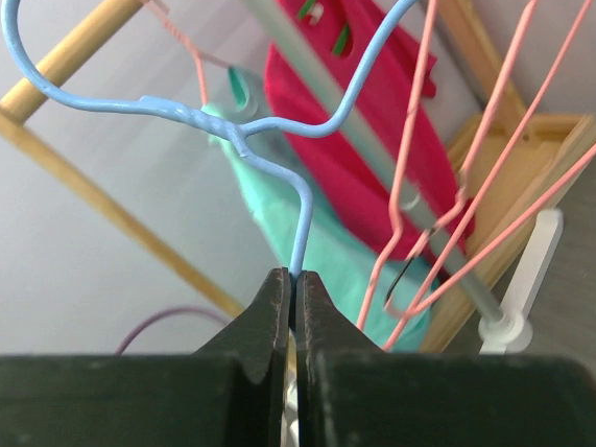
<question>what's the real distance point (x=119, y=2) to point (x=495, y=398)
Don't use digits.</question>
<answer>fifty-two centimetres</answer>
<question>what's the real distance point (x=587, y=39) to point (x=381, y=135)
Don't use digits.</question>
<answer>thirty-three centimetres</answer>
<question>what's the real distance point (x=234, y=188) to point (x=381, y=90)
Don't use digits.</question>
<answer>twenty-seven centimetres</answer>
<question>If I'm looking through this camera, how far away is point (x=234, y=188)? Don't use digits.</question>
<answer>seventy-one centimetres</answer>
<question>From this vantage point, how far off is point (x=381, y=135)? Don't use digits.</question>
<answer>fifty-four centimetres</answer>
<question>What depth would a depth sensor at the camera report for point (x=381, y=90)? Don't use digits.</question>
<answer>sixty-one centimetres</answer>
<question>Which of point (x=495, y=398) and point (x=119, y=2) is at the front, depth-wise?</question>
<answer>point (x=495, y=398)</answer>
